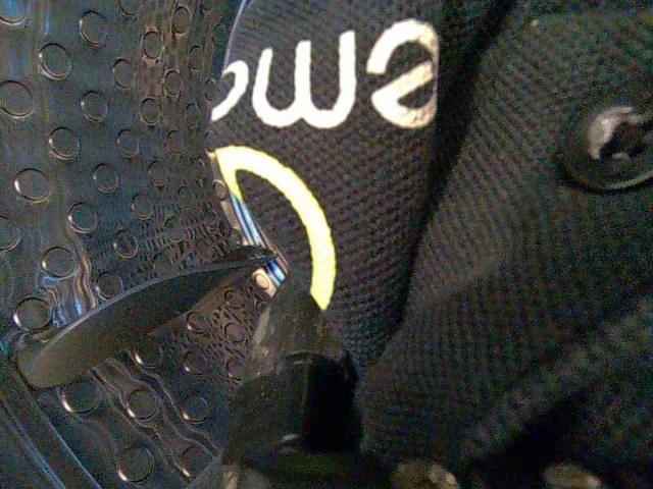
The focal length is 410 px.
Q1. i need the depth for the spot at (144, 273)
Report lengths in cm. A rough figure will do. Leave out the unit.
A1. 35

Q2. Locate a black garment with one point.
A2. (470, 205)

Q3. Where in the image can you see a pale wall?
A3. Not in this picture.

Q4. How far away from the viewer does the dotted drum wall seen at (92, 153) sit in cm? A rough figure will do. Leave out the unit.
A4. 32

